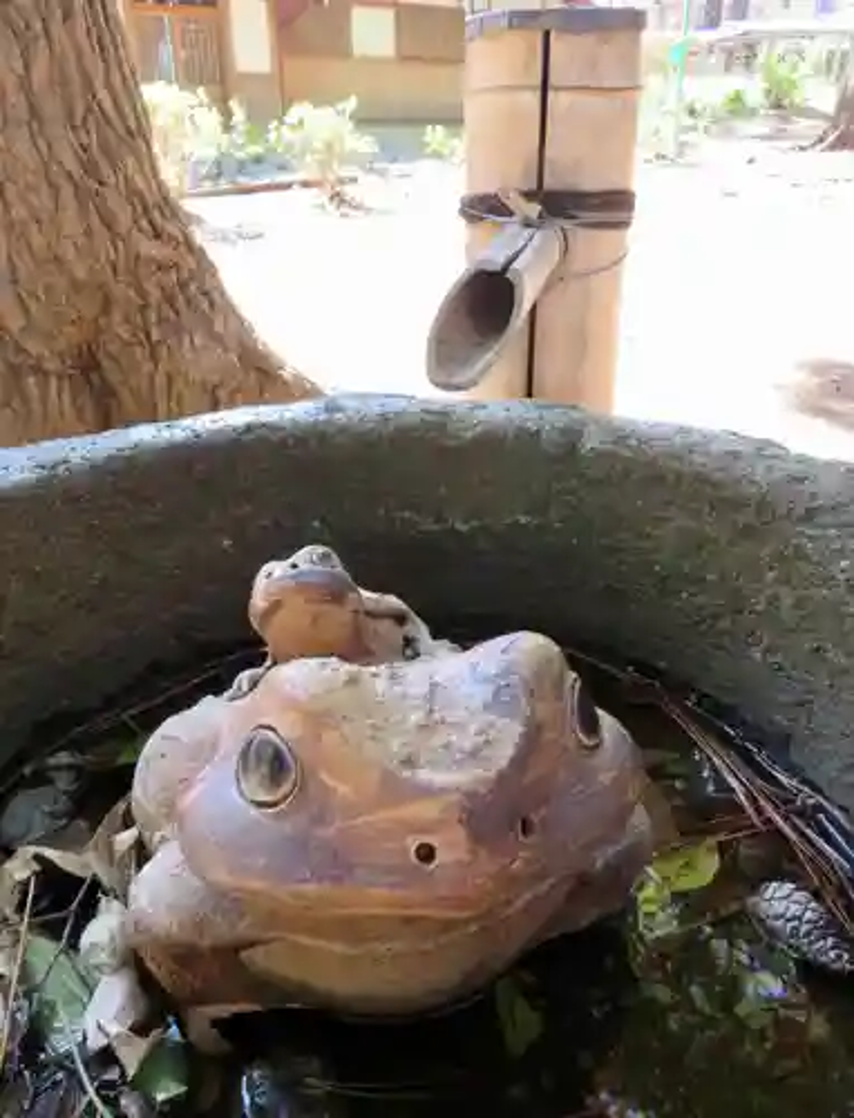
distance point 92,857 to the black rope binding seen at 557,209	0.583 m
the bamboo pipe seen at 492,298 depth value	1.226 m
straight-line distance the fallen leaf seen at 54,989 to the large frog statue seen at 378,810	0.231 m
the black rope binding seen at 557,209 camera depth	1.254 m
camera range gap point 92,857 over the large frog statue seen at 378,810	0.207 m
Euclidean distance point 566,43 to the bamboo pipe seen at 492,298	0.166 m
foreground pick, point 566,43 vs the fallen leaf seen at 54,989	the fallen leaf seen at 54,989
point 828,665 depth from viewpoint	0.876 m
